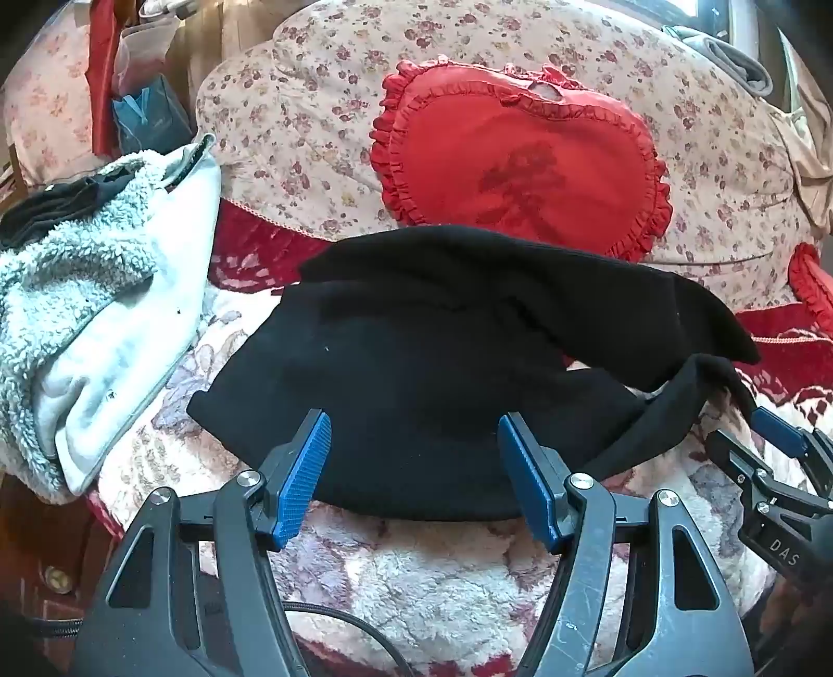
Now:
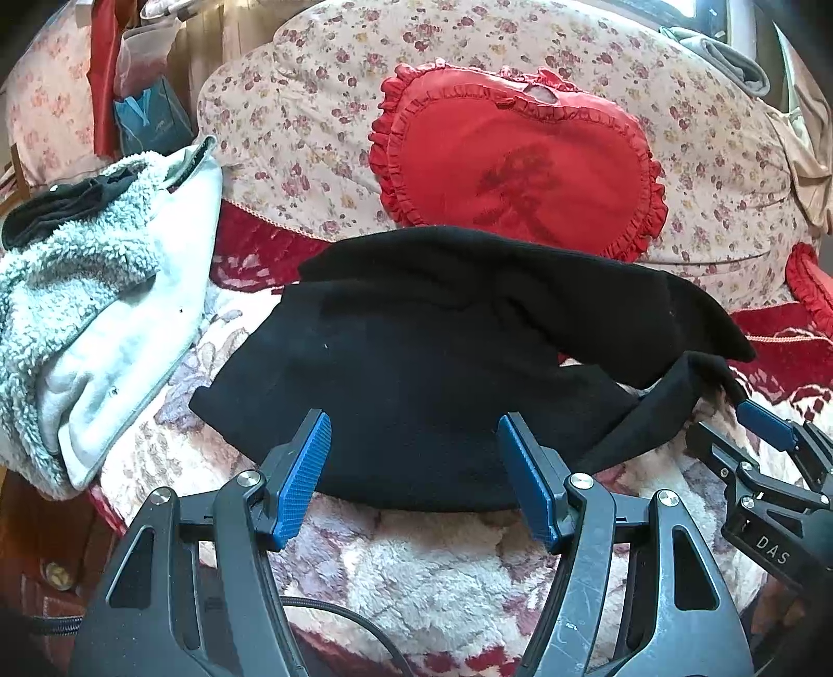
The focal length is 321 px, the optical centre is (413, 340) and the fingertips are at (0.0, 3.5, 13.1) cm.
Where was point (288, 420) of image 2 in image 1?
[287, 423]
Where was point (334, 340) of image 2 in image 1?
[334, 342]
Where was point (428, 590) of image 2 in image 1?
[434, 600]
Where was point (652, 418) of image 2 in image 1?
[659, 423]
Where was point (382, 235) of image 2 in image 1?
[383, 234]
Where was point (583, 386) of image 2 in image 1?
[590, 390]
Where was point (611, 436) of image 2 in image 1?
[619, 441]
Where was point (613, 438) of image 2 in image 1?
[620, 443]
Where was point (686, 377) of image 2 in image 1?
[694, 380]
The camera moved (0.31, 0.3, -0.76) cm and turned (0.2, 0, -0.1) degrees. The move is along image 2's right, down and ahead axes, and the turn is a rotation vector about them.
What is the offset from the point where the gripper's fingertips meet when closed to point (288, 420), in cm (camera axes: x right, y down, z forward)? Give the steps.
In image 1: (287, 423)
Lens distortion: small
Corrected for the turn = (287, 423) rotated by (-0.2, 0, 0.1) degrees = (287, 424)
Parallax in y = 424 - 420 = 4 px, too small to triangulate
Estimated depth ~ 20.7 cm
Right of the camera ~ -8.7 cm
Down from the camera ~ 5.6 cm
From the fingertips = (right, down, depth) - fingertips = (-8.7, 5.6, 20.7) - (0.0, 3.5, 13.1) = (-8.7, 2.1, 7.6) cm
Between the fingers? no
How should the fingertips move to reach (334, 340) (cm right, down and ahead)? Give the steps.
In image 1: (334, 342)
Lens distortion: small
Corrected for the turn = (334, 342) rotated by (-0.2, 0, 0.1) degrees = (334, 343)
Parallax in y = 343 - 340 = 3 px, too small to triangulate
Estimated depth ~ 25.7 cm
Right of the camera = (x - centre x) * depth / focal length = (334 - 413) * 25.7 / 321 = -6.3 cm
Down from the camera = (y - centre y) * depth / focal length = (340 - 340) * 25.7 / 321 = 0.0 cm
From the fingertips = (right, down, depth) - fingertips = (-6.3, 0.0, 25.7) - (0.0, 3.5, 13.1) = (-6.3, -3.5, 12.6) cm
Between the fingers? no
